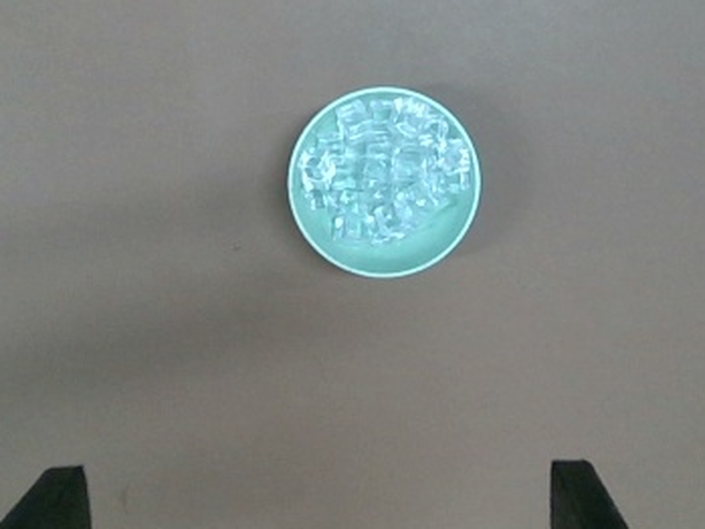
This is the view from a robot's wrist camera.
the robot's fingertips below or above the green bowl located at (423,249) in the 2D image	Below
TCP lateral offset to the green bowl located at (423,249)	Right by 5.1 cm
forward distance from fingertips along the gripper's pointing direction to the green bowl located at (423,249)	39.6 cm
